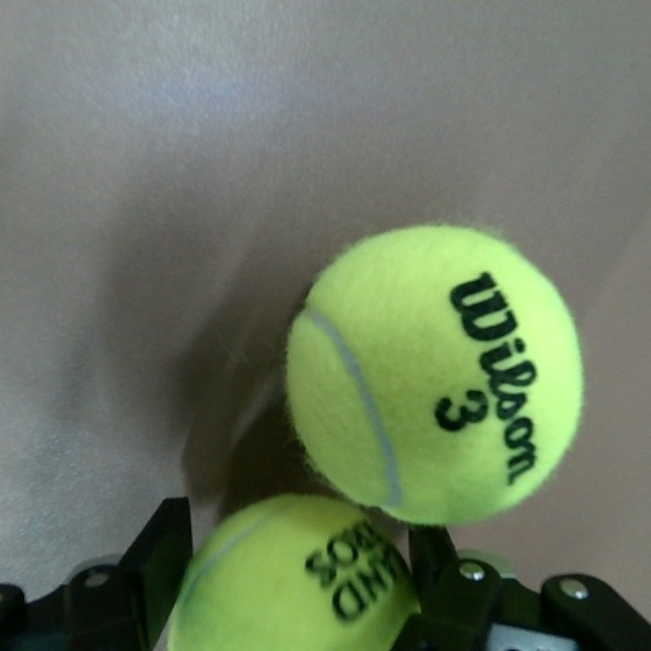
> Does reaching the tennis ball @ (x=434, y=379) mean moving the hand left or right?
Right
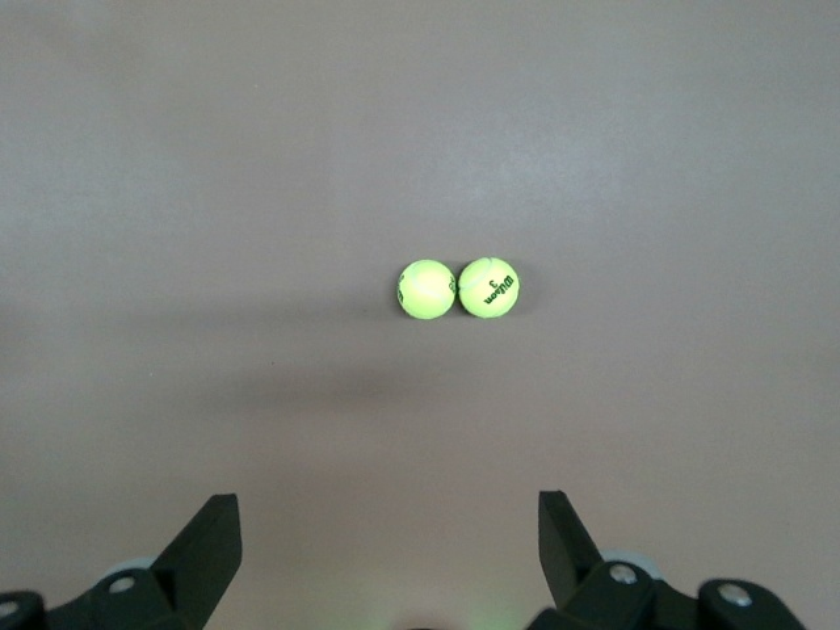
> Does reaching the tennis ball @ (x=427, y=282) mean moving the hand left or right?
Right
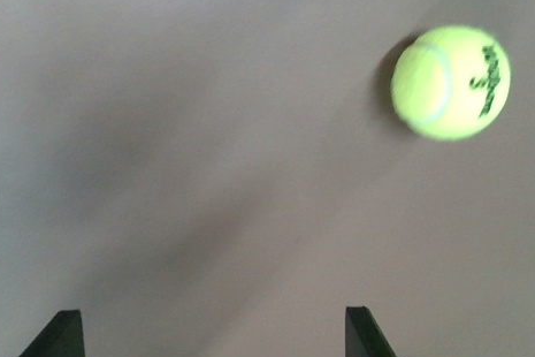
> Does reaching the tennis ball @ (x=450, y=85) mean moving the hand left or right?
Right
